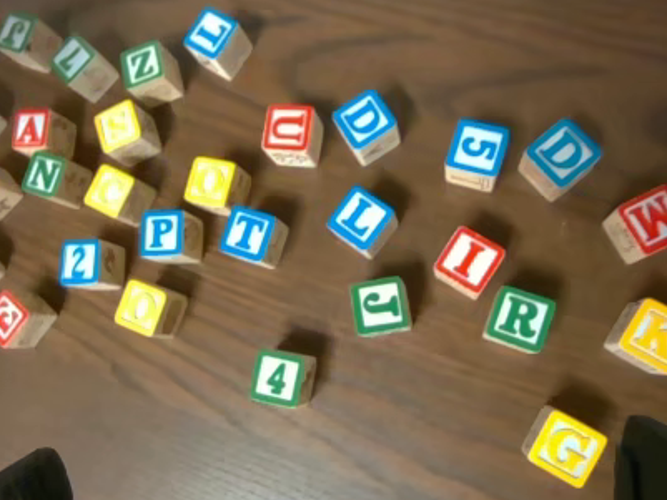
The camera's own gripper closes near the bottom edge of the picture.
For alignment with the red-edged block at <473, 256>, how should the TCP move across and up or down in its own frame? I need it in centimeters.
right: 8.1, then down: 4.2
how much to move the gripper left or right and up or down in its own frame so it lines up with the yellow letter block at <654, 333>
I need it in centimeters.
right: 16.8, then down: 6.8
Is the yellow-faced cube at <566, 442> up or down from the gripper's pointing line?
down
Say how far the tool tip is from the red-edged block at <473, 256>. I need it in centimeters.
22.8
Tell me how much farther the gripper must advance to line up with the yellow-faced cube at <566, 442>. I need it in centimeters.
14.7
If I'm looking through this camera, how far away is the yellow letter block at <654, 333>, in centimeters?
27.5
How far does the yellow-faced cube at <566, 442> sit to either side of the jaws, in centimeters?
right: 12.3
